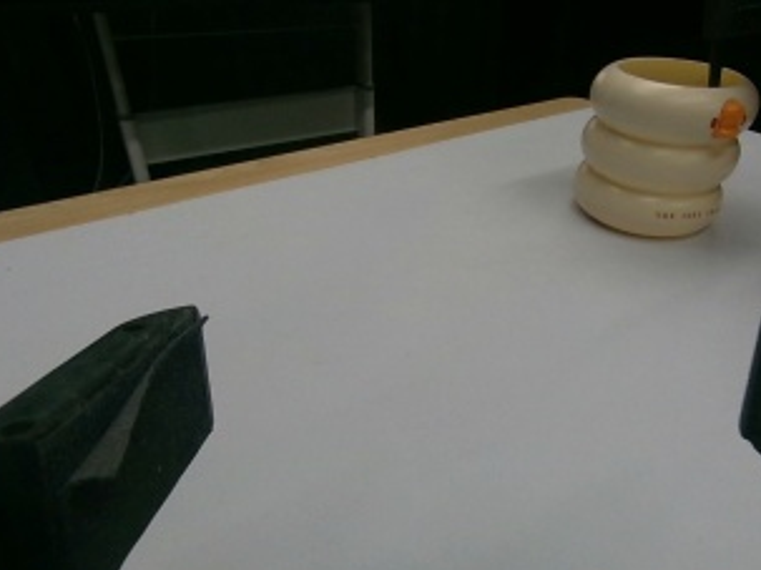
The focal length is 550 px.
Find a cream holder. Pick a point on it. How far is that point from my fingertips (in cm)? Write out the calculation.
Where the fingertips would meet: at (469, 333), depth: about 11.2 cm
Cream holder: at (661, 149), depth: about 33.3 cm
Ahead = object depth - fingertip depth = 33.3 - 11.2 = 22.1 cm
Right of the fingertips: about 14.0 cm
Down from the fingertips: about -10.0 cm
Total distance = sqrt(ahead^2 + right^2 + down^2) = sqrt(22.1^2 + 14.0^2 + (-10.0)^2) = 28.0 cm
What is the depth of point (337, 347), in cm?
26.8
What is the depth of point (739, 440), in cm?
22.9
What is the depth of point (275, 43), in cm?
159.5
